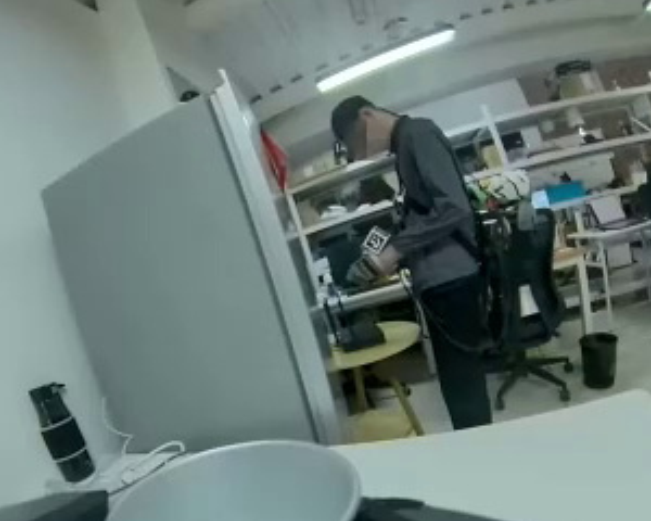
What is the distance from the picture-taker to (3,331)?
50.7cm

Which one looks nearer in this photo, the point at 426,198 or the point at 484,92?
the point at 426,198

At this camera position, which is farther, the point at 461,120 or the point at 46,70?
the point at 461,120

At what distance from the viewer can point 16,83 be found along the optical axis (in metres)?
0.75

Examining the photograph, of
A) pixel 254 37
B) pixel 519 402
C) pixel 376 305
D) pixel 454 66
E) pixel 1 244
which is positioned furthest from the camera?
pixel 454 66

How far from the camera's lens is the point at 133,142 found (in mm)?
645

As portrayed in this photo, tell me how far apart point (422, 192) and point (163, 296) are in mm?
876

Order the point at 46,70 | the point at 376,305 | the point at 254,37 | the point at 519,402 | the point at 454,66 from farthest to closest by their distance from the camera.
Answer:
the point at 454,66, the point at 376,305, the point at 254,37, the point at 519,402, the point at 46,70

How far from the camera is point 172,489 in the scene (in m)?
0.08

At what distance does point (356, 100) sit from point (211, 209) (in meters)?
0.92

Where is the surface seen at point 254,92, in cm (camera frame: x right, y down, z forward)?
(-62.8, -172.4, 322.9)

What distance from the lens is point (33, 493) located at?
16.24 inches

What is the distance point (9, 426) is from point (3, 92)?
3.360 ft

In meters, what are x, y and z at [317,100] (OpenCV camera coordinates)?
(-0.023, -1.736, 3.599)

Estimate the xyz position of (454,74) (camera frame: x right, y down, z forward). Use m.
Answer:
(1.418, -1.961, 3.456)

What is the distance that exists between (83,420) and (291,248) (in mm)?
699

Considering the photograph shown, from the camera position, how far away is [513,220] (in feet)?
5.49

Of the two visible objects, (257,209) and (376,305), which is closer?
(257,209)

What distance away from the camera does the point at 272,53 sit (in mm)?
2728

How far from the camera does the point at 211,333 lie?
2.108 feet

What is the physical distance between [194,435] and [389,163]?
3.22 m

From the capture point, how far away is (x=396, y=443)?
506 mm

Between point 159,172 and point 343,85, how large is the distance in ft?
11.21
